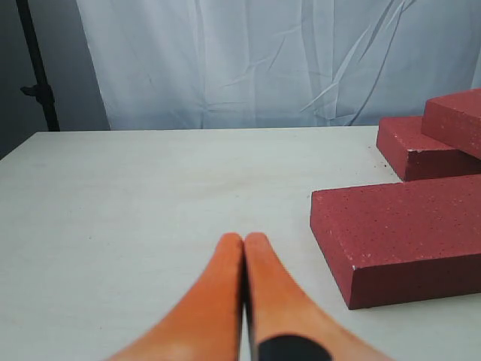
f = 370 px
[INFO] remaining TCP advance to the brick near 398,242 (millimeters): 183
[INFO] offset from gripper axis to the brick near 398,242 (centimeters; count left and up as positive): [-13.9, -10.9]
